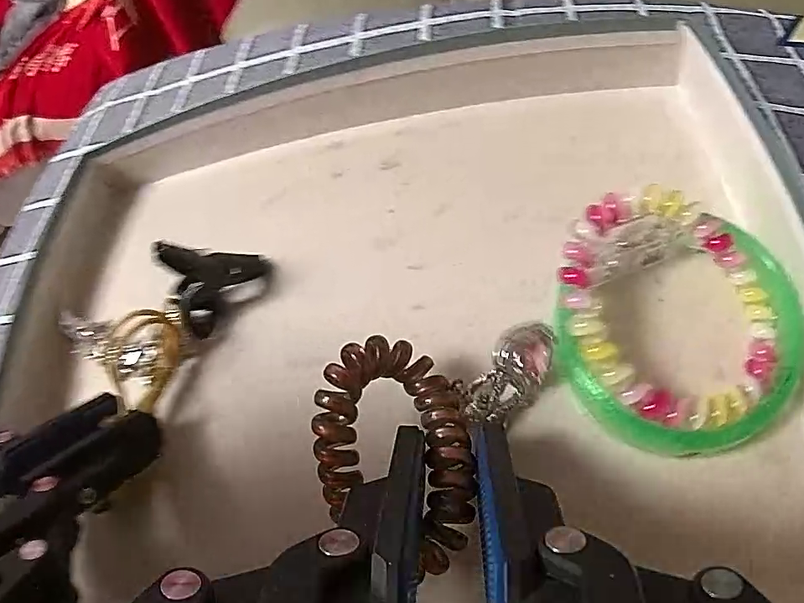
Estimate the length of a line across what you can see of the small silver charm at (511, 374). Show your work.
Real span ~ 1.6 cm
Edges: (491, 361), (539, 393)
Span in pixels = sqrt((539 - 491)**2 + (393 - 361)**2) = 58 px
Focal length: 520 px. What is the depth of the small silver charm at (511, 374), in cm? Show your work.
Distance from the camera = focal length * real span / span in pixels = 520 * 1.6 / 58 = 14.3 cm
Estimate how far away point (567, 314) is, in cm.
12.9
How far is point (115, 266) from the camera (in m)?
0.205
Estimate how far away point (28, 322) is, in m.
0.169
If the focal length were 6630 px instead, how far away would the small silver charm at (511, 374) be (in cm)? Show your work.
Distance from the camera = focal length * real span / span in pixels = 6630 * 1.6 / 58 = 182.9 cm
